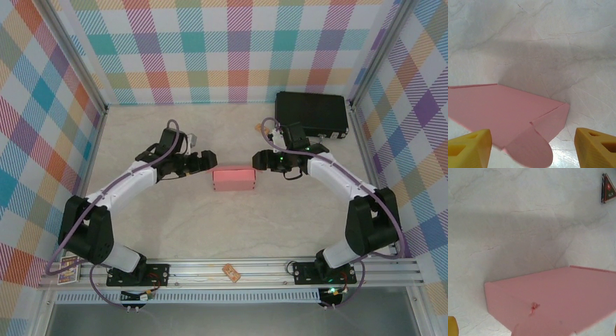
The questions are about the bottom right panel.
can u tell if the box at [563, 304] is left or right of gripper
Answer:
right
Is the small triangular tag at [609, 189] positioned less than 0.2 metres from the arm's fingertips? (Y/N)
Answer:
N
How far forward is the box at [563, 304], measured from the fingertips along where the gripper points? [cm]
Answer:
4.4
